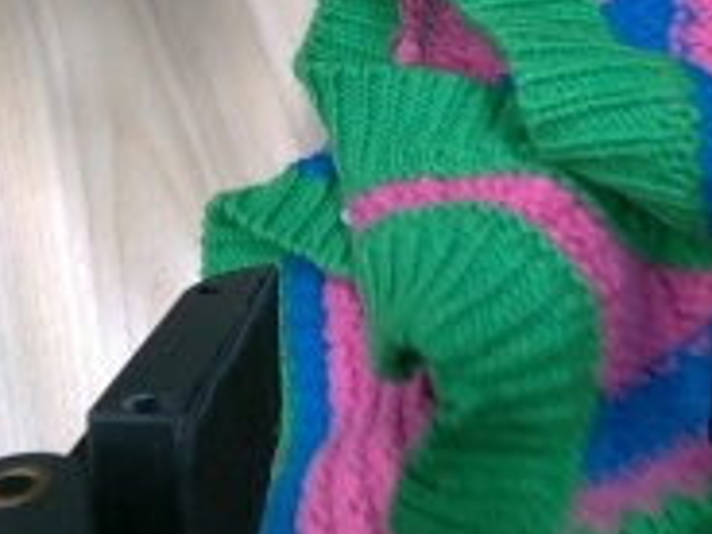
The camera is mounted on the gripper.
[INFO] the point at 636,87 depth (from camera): 4.5 inches
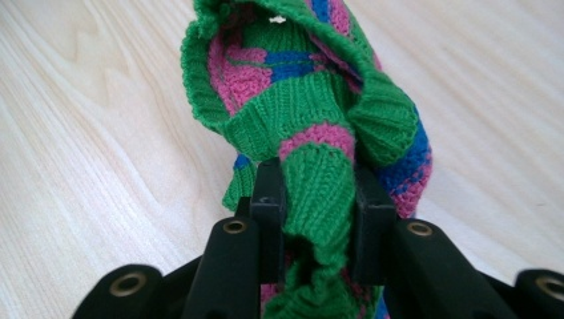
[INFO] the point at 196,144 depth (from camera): 6.6 inches
